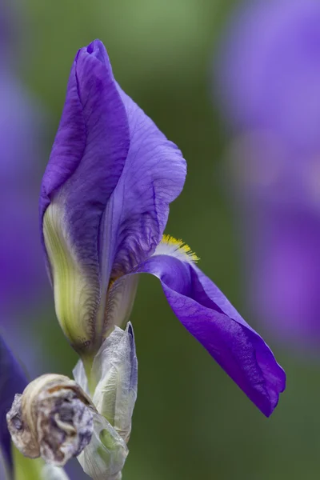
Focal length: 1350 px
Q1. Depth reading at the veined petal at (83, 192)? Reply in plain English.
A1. Its depth is about 34.6 cm.

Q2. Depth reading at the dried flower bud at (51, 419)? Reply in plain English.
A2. Its depth is about 31.0 cm.

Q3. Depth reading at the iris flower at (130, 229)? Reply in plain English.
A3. Its depth is about 35.9 cm.

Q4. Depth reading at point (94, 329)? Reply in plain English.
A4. Its depth is about 35.8 cm.

